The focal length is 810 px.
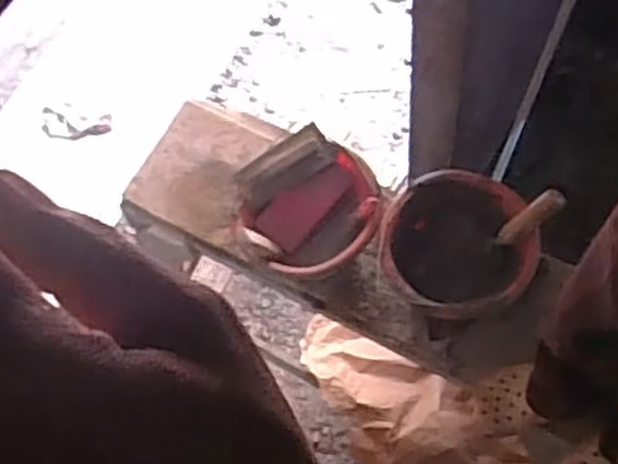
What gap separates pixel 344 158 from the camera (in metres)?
1.305

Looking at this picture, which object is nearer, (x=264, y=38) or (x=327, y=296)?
(x=327, y=296)

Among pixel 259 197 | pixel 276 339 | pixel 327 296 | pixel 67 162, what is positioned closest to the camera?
pixel 259 197

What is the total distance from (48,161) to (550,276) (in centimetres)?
167.8

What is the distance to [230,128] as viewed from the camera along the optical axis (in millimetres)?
1475

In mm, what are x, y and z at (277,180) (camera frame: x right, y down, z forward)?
(-48, -79, 1257)

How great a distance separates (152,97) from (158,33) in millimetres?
200

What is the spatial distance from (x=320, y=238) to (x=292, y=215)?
55 millimetres

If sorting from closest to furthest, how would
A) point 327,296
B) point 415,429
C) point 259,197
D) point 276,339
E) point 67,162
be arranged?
point 259,197, point 327,296, point 415,429, point 276,339, point 67,162

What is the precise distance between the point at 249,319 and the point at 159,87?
0.852m

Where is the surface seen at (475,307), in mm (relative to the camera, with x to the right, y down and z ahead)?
(268, 122, 1285)

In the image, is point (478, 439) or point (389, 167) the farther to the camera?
point (389, 167)

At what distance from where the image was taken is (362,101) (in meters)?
2.485

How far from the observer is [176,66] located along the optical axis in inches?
103.81

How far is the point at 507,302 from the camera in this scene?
4.213ft

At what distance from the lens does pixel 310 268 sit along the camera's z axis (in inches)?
49.47

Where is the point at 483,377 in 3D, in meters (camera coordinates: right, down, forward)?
(0.278, 0.232, 1.272)

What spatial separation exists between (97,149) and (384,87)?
89.3 cm

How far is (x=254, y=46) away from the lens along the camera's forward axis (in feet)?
8.424

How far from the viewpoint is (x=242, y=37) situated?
8.558ft

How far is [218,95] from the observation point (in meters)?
2.523

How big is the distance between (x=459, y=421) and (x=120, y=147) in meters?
1.469

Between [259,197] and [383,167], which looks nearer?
[259,197]
